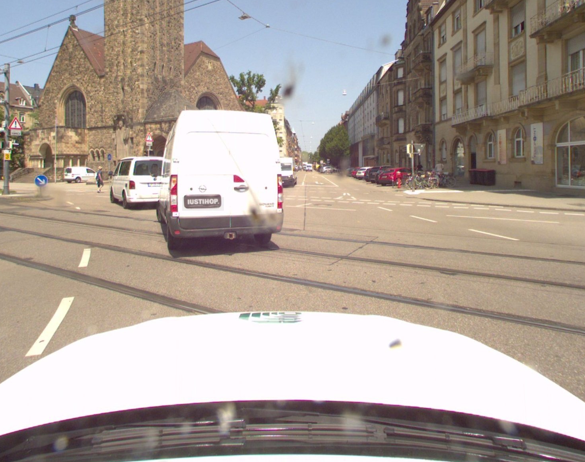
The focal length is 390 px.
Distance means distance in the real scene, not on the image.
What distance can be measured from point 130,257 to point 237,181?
7.28 ft

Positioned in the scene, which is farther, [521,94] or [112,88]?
[112,88]

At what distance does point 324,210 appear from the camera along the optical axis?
45.8 ft

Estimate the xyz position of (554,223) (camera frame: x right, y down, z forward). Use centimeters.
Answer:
(721, -29, 1139)

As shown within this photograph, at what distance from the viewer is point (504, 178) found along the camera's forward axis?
1012 inches

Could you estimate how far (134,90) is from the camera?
138 feet

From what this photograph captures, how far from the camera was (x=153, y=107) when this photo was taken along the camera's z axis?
4298 centimetres

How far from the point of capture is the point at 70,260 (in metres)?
6.30

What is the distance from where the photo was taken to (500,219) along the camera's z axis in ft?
39.6

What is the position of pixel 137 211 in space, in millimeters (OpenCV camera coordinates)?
(-5519, -694, 13303)

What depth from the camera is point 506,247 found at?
756 cm

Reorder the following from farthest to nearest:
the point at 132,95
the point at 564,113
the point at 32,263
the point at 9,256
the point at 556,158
the point at 132,95 > the point at 556,158 > the point at 564,113 > the point at 9,256 > the point at 32,263

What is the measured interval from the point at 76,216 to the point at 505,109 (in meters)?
25.2

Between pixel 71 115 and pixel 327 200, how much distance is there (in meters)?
46.0

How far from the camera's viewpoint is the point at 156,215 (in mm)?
12116

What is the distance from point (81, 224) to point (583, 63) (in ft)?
72.4

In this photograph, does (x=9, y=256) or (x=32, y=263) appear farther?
(x=9, y=256)

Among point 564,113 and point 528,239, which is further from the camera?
point 564,113

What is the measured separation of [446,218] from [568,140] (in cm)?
1217

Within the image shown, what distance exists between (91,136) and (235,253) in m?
48.7

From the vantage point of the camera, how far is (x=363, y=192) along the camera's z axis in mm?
25238

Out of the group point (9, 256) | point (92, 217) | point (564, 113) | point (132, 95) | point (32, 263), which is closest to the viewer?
point (32, 263)

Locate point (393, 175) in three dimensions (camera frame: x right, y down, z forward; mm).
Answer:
(8117, -4567, 31899)
